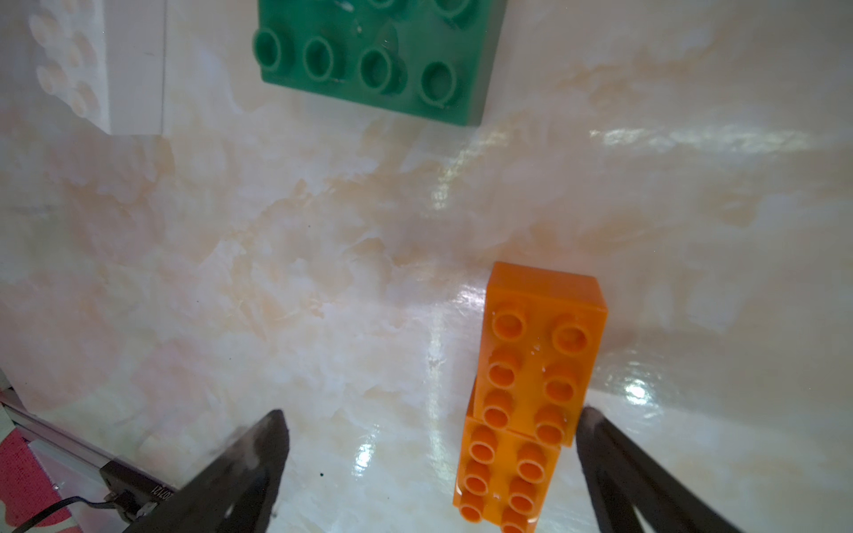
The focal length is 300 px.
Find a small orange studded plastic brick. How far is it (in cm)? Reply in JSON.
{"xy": [546, 308], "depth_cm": 8.1}
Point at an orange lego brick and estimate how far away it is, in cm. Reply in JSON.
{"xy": [504, 472], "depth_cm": 10.6}
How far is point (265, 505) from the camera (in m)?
0.09
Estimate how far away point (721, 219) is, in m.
0.08
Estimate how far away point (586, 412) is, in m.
0.10
